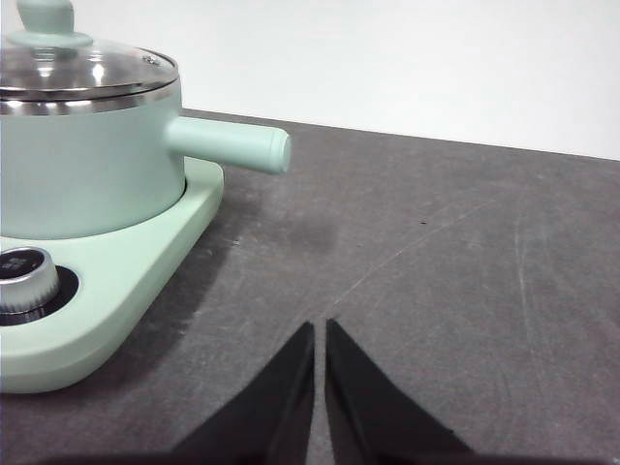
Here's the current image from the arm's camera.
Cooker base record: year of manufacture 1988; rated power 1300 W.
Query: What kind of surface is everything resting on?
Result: It's a dark grey surface with some light scratches and scuff marks.
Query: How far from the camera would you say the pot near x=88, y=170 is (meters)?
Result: around 0.267 m
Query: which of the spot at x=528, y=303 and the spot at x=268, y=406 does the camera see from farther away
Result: the spot at x=528, y=303
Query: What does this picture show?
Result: It shows a mint-green lidded pot on a matching base with a knob, on a dark surface with a gripper's dark tips at the bottom.
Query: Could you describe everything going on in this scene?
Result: A pale mint-green pot with a glass lid and a stubby handle sits on a matching base with a silver knob, at the left edge of the view. The rest of the dark, scuffed surface is mostly bare, with a plain white background behind it. At the bottom, the dark tips of a gripper reach into view.
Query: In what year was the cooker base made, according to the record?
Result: 1988
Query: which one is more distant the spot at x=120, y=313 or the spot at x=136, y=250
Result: the spot at x=136, y=250
